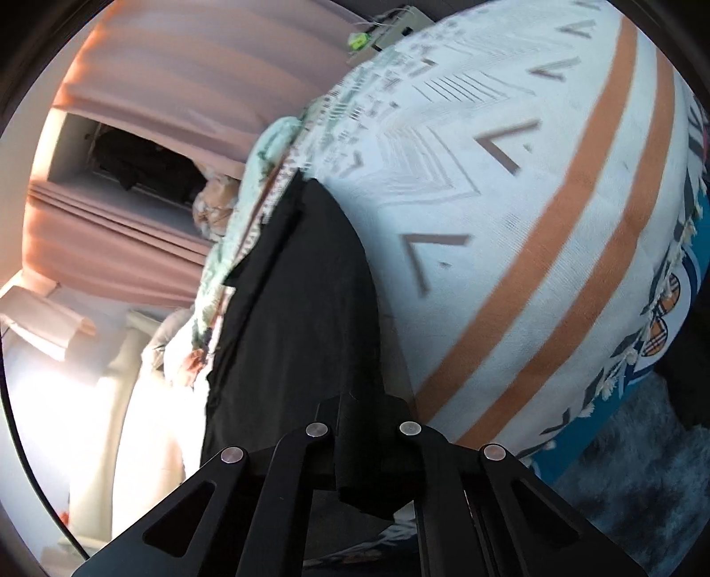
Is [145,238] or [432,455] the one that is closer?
[432,455]

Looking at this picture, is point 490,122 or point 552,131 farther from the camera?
point 490,122

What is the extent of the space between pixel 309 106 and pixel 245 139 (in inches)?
15.57

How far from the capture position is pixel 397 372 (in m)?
0.14

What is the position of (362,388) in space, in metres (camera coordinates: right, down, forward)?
(0.002, 0.032, 0.101)

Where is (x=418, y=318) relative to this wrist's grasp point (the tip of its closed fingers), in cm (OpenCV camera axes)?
(2.9, -2.9, 0.7)

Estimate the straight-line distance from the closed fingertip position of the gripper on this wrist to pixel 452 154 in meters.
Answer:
0.15

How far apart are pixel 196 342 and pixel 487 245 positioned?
1427mm

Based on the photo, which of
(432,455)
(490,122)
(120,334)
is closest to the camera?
(432,455)

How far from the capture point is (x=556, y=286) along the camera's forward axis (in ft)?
0.30

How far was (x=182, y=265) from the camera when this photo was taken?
1.58 metres

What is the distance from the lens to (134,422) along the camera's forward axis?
1.01 meters

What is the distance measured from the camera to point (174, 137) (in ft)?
3.61

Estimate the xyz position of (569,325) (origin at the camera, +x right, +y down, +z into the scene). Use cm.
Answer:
(8.7, 0.9, 8.8)

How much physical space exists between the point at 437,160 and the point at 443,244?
7.0 centimetres

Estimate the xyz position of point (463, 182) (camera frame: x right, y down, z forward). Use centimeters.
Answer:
(5.9, -6.8, 13.8)

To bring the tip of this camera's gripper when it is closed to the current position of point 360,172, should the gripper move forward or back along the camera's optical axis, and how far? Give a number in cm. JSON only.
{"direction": "forward", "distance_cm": 13.3}

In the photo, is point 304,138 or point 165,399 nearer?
point 304,138

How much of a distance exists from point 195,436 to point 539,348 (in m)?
1.13

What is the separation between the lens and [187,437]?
0.94 metres

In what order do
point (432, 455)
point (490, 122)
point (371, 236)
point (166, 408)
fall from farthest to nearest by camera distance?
point (166, 408) → point (371, 236) → point (490, 122) → point (432, 455)

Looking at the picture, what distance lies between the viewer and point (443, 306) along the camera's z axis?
0.414 feet

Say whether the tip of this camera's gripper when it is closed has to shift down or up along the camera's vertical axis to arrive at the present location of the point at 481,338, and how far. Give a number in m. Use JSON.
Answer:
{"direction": "up", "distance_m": 0.022}

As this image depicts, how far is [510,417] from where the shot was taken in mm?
104

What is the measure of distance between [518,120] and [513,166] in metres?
0.04

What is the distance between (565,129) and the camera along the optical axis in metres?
0.09
